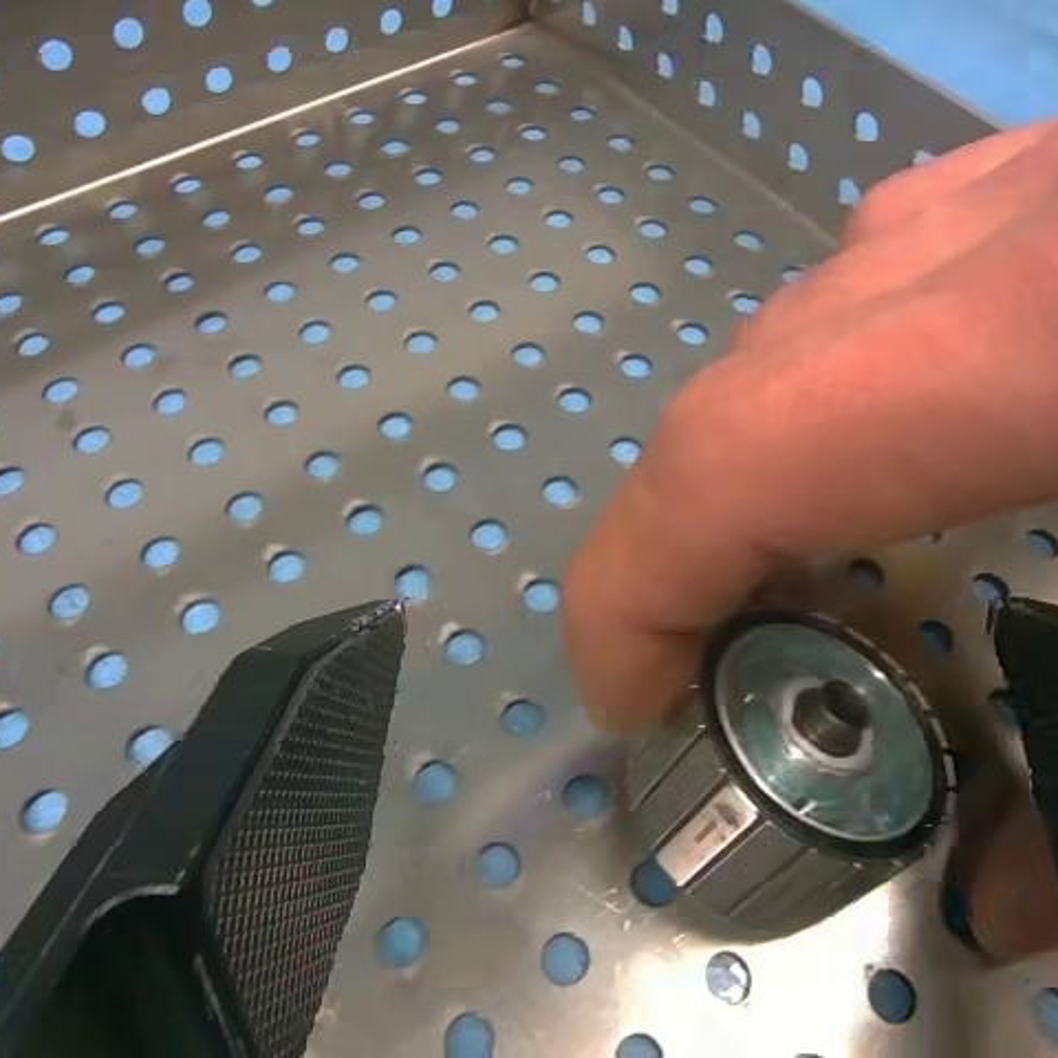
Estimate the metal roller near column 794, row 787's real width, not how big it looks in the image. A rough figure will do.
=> 0.03m
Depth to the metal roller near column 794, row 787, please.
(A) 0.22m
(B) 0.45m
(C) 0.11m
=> (C) 0.11m
